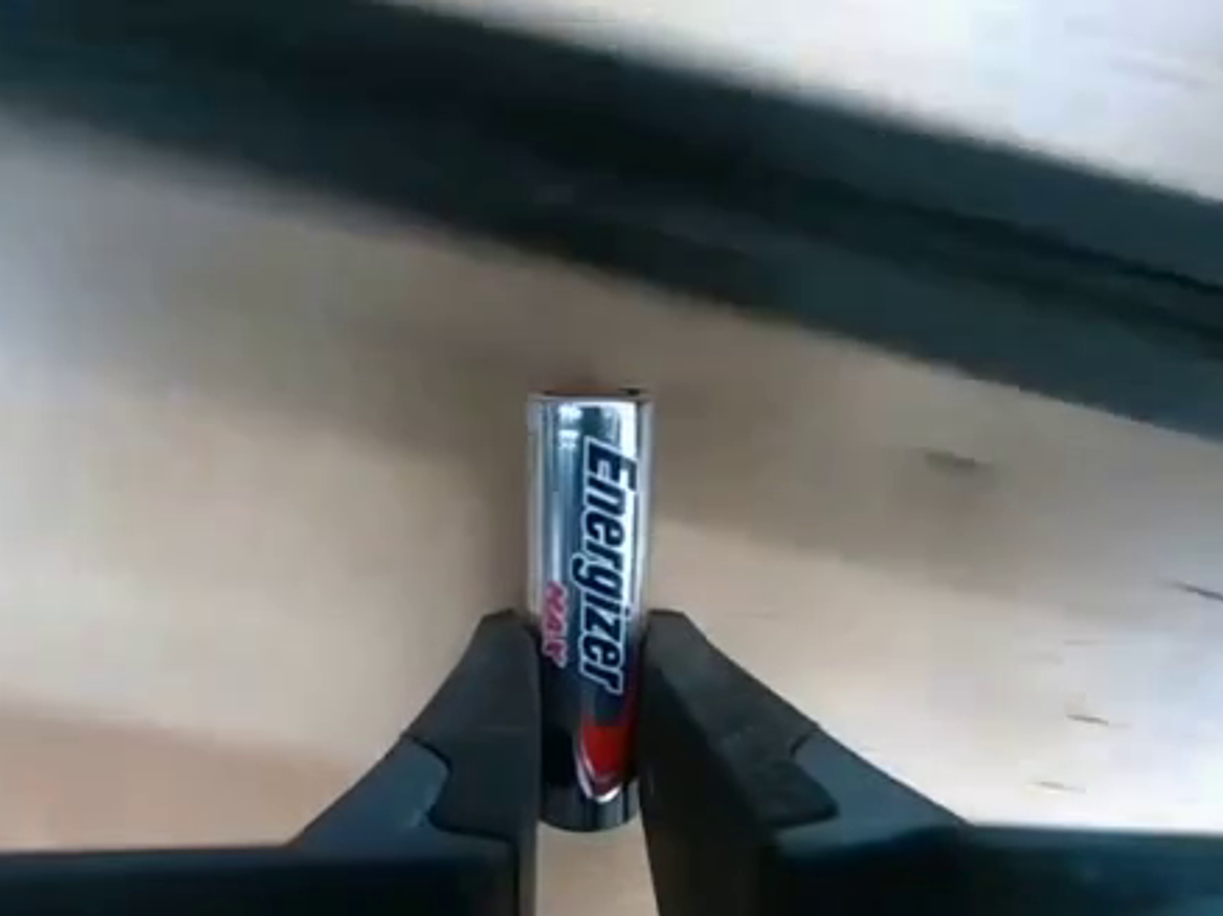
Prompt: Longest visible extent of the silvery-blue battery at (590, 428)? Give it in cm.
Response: Estimated 4.4 centimetres.

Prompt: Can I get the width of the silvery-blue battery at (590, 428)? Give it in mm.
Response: Close to 11 millimetres.

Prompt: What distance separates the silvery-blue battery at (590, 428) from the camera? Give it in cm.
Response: Looks like 8.2 centimetres.

